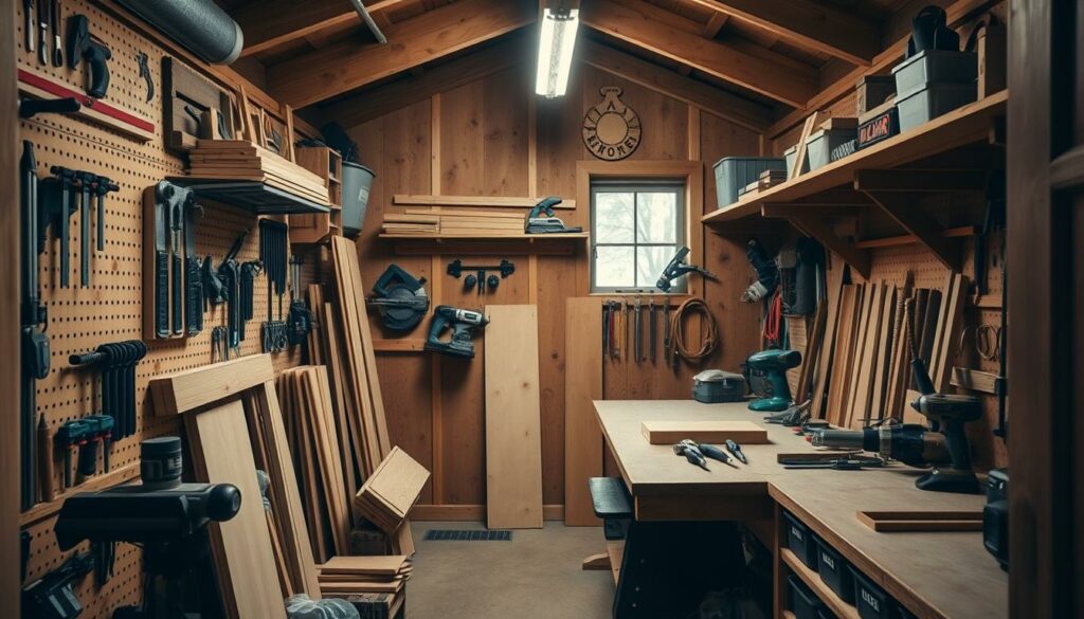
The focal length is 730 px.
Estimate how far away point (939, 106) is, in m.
2.24
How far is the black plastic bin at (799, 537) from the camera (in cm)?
225.4
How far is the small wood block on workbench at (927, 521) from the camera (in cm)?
192.5
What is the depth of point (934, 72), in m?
2.25
